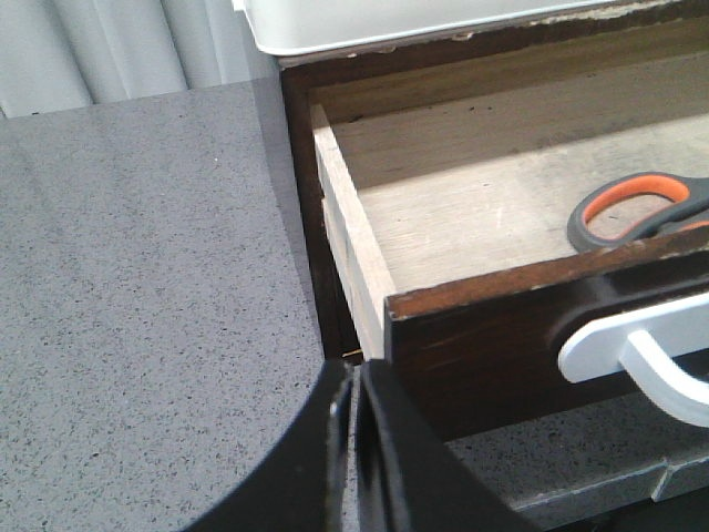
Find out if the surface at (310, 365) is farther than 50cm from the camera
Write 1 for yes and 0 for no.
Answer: 0
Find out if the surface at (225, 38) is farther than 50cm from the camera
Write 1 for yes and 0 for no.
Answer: 1
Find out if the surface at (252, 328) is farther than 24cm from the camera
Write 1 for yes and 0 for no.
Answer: 1
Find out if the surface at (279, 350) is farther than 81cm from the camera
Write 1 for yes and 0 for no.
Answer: 0
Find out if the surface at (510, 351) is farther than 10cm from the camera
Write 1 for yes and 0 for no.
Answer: 1
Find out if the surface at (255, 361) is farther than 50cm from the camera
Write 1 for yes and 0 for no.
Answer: 0
